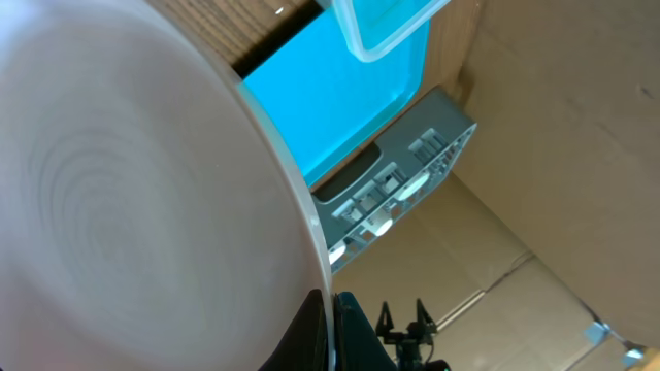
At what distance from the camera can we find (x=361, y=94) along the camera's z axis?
444 mm

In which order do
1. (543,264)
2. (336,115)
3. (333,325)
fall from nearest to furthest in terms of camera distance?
1. (333,325)
2. (336,115)
3. (543,264)

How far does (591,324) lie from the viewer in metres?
1.03

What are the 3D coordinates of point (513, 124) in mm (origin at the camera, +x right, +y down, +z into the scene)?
(352, -121, 647)

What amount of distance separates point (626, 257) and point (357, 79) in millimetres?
636

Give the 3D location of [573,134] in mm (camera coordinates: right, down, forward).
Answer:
(382, -82, 523)

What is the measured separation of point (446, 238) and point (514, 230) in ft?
0.70

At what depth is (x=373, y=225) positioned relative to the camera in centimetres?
83.2

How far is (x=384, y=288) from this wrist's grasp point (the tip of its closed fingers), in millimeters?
1142

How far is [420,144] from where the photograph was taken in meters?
0.63

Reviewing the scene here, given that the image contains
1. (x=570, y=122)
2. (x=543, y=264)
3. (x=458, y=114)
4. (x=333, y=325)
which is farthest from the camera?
(x=543, y=264)

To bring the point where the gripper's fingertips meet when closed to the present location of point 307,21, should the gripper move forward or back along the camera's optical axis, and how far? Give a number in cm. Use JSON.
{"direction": "forward", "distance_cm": 18.0}

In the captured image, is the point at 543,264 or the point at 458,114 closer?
the point at 458,114

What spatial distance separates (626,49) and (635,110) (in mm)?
86

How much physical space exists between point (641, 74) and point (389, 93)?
290 mm

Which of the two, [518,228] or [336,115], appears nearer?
[336,115]

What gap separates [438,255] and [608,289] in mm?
469

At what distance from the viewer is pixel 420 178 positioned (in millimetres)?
764

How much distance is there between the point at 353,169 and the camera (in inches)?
25.18

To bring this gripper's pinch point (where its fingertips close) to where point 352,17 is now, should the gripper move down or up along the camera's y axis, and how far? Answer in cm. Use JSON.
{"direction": "up", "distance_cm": 10.5}

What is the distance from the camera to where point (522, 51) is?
0.49 m

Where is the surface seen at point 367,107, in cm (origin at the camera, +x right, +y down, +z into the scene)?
(5.3, -11.5, 49.1)

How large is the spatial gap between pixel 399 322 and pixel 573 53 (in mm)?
967

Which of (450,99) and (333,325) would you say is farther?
(450,99)

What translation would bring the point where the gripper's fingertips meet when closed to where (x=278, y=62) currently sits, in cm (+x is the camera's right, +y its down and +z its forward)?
(-4.4, -14.0, 19.2)

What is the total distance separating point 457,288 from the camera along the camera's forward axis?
1.13 m

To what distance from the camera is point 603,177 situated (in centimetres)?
53.4
